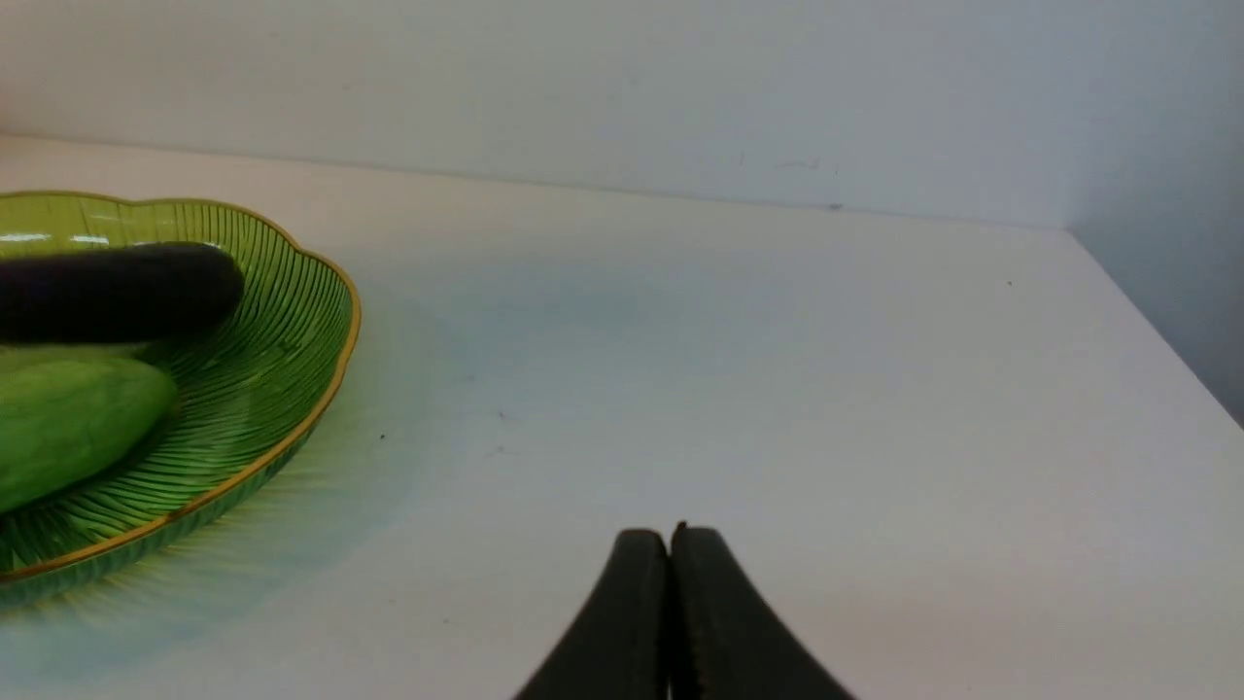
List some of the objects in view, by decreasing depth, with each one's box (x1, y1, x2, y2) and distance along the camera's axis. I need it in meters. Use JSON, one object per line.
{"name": "green plate", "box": [0, 192, 361, 608], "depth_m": 0.370}
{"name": "dark purple eggplant", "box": [0, 242, 244, 344], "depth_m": 0.358}
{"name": "green vegetable", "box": [0, 344, 146, 382], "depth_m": 0.309}
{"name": "green vegetable", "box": [0, 357, 177, 512], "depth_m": 0.295}

